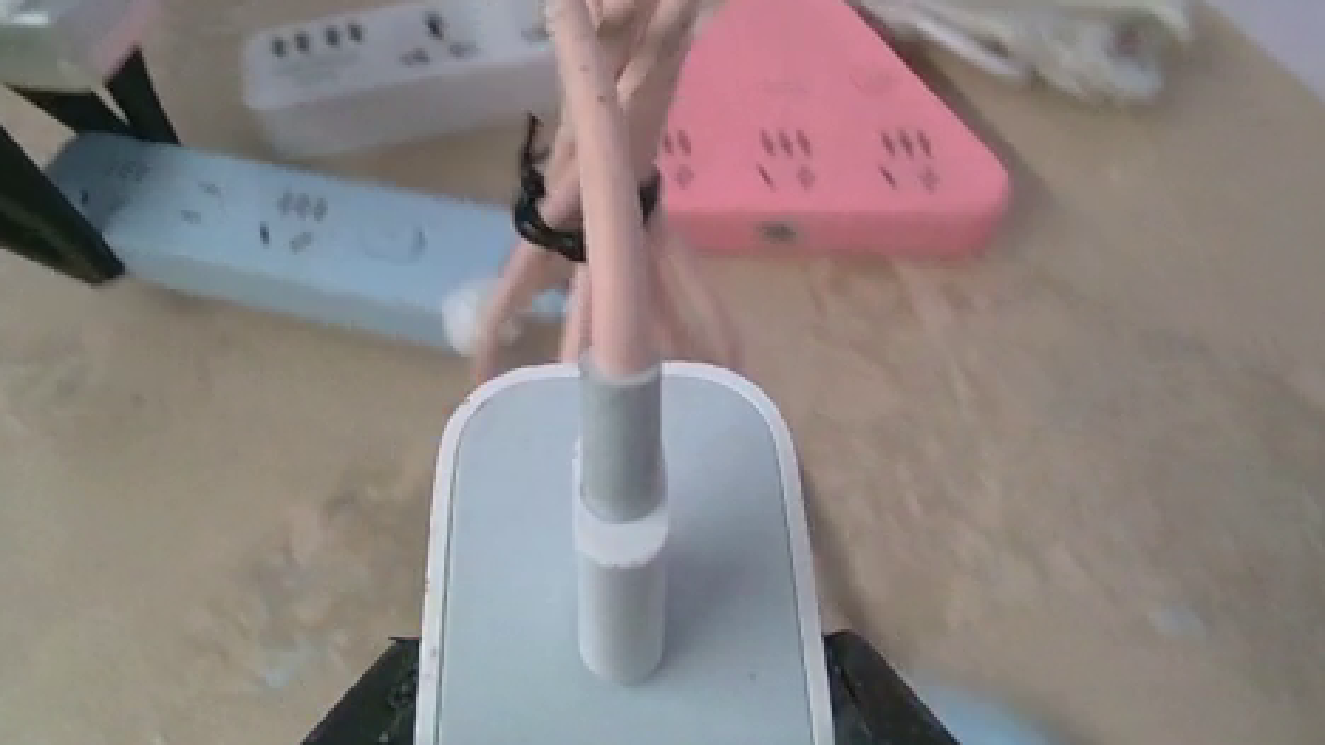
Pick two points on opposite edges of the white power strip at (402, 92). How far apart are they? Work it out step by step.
Actual size ≈ 5.7 cm
Edges: (386, 7), (412, 140)
Apparent size = √((412 - 386)² + (140 - 7)²) = 136 px
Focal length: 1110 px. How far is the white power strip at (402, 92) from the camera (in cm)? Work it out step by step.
Distance = focal length · actual size / apparent size = 1110 · 5.7 / 136 = 46.5 cm
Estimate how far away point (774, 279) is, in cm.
39.8
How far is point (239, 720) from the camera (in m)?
0.32
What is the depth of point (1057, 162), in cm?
42.2
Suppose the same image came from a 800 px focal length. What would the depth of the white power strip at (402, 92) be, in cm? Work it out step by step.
Distance = focal length · actual size / apparent size = 800 · 5.7 / 136 = 33.5 cm
